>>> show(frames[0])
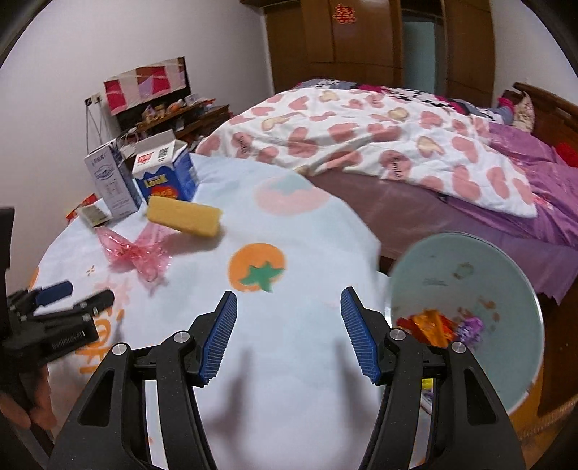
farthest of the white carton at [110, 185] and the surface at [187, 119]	surface at [187, 119]
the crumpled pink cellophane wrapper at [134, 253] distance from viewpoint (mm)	207
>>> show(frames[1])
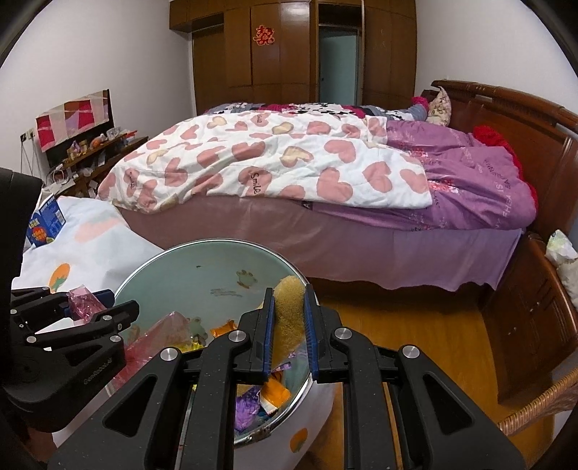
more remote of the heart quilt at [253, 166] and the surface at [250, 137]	surface at [250, 137]
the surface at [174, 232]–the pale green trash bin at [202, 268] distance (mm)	590
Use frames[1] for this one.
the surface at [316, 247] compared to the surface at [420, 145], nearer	surface at [316, 247]
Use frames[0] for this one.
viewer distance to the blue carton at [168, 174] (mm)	272
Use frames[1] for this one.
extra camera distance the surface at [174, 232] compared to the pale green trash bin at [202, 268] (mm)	497
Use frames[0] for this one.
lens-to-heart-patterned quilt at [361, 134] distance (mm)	639
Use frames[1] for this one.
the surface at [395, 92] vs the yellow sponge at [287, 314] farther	surface at [395, 92]
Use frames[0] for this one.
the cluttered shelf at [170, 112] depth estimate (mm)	1625
